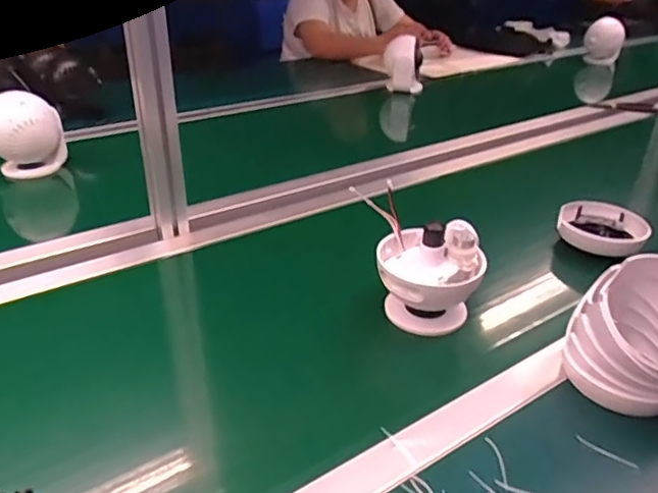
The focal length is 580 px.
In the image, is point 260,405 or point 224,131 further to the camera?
point 224,131

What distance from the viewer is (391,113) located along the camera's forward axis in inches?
61.70

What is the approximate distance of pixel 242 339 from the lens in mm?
1001

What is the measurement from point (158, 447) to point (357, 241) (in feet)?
1.81

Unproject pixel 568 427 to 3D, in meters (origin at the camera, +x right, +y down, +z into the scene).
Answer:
(0.214, 0.162, 0.518)

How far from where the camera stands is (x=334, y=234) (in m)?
0.91

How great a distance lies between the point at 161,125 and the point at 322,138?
47.38 inches

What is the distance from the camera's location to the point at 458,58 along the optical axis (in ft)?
6.04

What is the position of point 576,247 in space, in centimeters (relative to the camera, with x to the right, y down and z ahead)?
(34.4, 0.1, 80.5)

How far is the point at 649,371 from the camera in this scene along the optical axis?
19.92 inches

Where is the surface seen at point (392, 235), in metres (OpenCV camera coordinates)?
(0.074, -0.012, 0.677)

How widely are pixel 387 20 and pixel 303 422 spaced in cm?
164.0

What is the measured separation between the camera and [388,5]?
6.918ft

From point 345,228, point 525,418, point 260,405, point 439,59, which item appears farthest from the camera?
point 439,59

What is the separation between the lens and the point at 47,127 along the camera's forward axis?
3.243 ft

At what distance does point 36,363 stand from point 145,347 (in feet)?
0.61

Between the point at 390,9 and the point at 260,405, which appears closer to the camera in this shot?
the point at 260,405

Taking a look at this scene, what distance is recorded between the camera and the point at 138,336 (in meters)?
1.05

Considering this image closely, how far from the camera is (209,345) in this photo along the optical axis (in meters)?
1.02

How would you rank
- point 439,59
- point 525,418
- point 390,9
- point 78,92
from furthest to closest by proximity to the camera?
point 390,9 → point 439,59 → point 78,92 → point 525,418

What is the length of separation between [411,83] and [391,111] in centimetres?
9.5

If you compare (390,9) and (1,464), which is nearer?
(1,464)

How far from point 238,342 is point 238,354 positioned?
0.02 m
